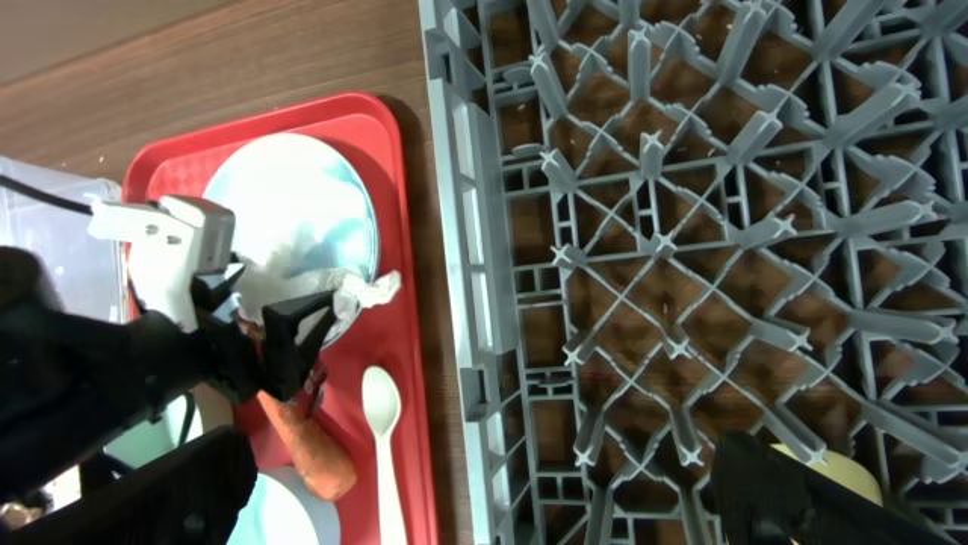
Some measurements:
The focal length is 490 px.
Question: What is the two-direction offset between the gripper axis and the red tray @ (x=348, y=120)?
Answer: left: 10.9 cm, up: 1.7 cm

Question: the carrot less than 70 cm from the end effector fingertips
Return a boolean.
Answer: true

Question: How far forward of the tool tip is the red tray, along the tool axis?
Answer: 34.5 cm

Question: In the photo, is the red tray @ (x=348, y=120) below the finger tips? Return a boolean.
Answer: false

